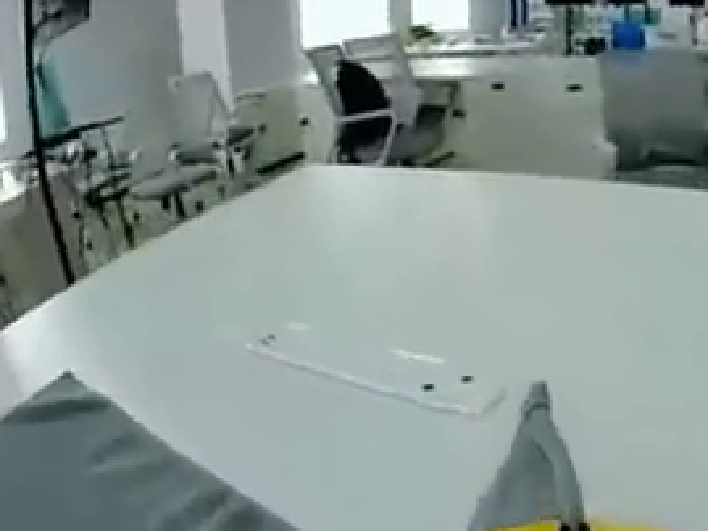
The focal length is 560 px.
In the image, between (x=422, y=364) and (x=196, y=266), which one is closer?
(x=422, y=364)

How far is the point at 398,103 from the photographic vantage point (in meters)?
2.696

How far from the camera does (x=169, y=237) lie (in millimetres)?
974

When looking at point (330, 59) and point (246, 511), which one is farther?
point (330, 59)

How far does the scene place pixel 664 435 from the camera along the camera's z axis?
33.6cm

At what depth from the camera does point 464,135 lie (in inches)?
114.50

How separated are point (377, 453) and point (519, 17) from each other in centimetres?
652.0

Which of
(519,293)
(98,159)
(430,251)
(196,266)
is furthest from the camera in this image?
(98,159)

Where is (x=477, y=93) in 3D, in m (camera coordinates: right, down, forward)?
(0.613, -0.910, 2.766)

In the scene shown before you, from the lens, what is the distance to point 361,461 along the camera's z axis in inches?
15.39

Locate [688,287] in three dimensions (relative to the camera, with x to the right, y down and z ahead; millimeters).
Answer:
(347, 24, 503)

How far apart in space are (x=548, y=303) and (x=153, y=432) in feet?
1.346

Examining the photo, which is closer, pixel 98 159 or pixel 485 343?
pixel 485 343

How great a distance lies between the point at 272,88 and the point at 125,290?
12.021 ft

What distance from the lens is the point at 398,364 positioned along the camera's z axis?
49.6cm

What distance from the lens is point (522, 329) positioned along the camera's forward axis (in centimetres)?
50.5

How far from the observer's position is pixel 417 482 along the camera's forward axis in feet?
1.183

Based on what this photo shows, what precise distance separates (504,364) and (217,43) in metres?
4.299

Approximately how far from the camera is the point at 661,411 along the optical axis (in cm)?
35.7

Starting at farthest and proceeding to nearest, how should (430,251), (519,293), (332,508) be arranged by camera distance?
(430,251), (519,293), (332,508)

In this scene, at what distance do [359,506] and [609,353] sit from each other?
0.254 m

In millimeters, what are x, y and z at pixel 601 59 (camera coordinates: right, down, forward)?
(964, -870, 1997)

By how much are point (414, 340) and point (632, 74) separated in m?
1.986
